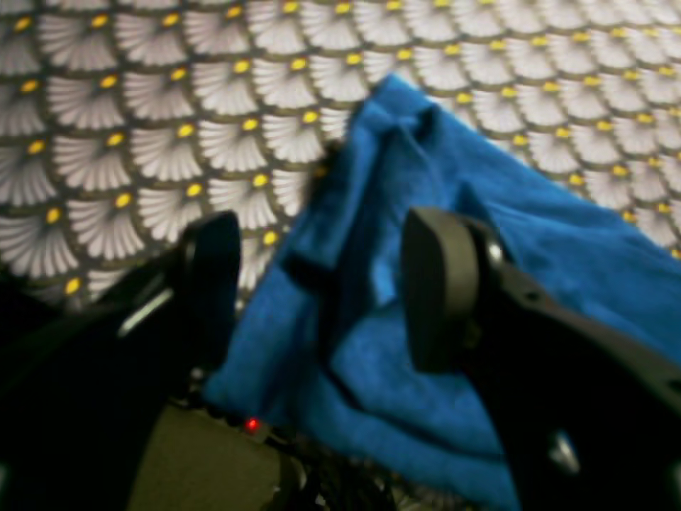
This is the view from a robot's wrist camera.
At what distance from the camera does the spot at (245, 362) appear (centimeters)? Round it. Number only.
15
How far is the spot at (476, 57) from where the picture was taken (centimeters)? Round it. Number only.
21
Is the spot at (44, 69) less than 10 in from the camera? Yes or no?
Yes.
